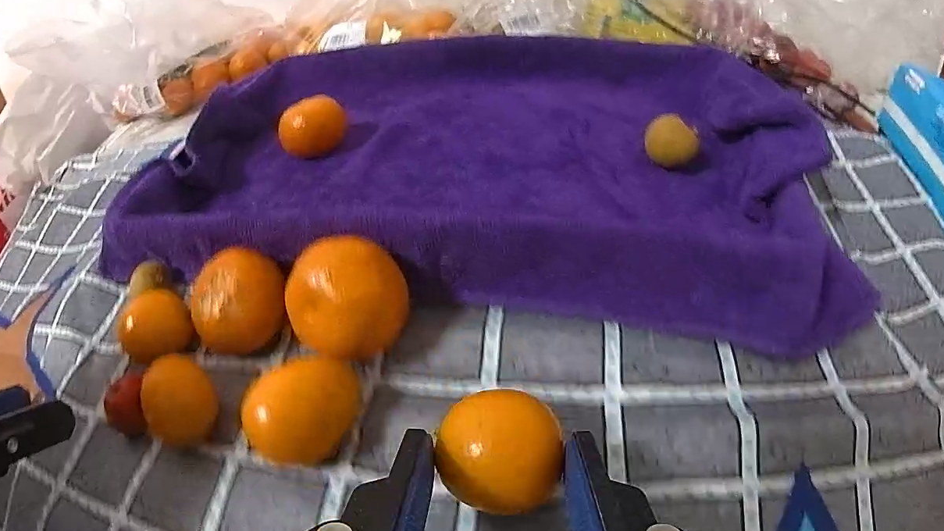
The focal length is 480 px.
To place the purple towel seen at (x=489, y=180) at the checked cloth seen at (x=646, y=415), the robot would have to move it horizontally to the right in the image.
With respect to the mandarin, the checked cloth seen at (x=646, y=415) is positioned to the right in the frame.
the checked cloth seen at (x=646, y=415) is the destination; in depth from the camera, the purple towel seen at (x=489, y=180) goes closer
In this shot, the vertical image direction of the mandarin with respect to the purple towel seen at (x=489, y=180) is down.
